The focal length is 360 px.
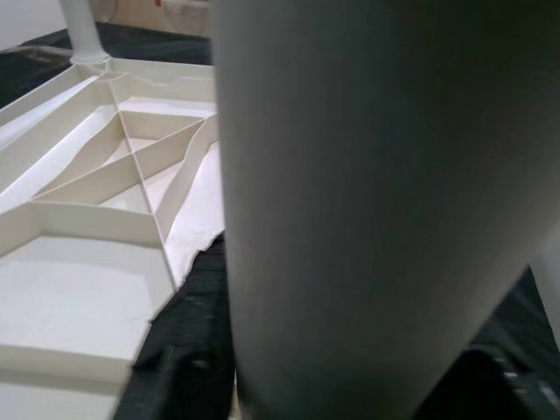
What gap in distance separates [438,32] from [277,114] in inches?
0.71

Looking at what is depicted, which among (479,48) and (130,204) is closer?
(479,48)

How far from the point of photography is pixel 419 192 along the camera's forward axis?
41mm

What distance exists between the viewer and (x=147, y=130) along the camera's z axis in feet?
1.28

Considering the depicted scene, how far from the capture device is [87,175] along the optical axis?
0.964ft

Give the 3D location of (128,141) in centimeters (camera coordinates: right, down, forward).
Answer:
(-15.8, -6.8, 37.0)

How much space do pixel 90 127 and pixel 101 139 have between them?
0.06 meters

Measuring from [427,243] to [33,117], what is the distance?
455mm

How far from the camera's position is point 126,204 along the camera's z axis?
30.0 centimetres

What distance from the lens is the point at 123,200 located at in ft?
1.00

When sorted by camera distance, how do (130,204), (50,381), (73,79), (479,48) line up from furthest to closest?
1. (73,79)
2. (130,204)
3. (50,381)
4. (479,48)

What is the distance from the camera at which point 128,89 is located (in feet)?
1.53

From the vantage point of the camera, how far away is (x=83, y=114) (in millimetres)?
420

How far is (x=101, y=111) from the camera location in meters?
0.43

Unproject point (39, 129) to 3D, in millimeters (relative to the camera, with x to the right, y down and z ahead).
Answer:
(-252, -81, 373)

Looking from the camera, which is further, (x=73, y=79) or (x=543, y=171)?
(x=73, y=79)

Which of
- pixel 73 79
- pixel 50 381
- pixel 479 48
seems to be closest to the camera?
pixel 479 48

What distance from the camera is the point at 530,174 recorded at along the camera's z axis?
0.04 metres

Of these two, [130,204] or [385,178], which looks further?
[130,204]

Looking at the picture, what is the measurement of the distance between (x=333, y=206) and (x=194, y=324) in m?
0.03

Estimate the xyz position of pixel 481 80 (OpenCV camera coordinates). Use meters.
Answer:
(0.020, -0.013, 0.035)

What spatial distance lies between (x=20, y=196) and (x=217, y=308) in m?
0.31
